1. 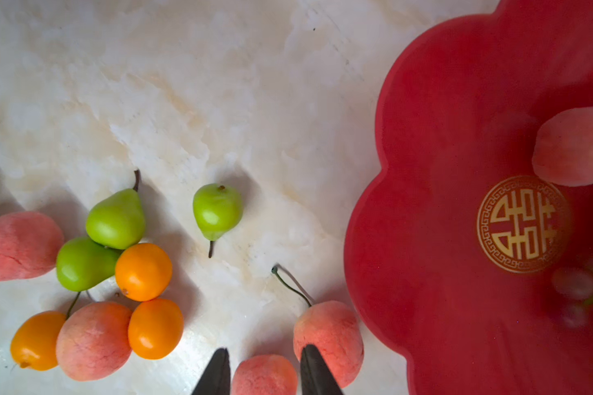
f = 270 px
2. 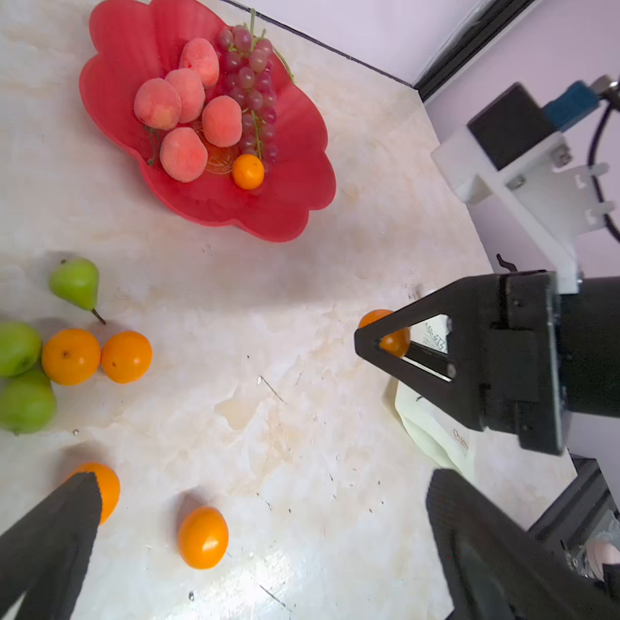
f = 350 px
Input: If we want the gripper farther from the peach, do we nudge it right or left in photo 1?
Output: right
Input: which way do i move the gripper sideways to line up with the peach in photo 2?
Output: left
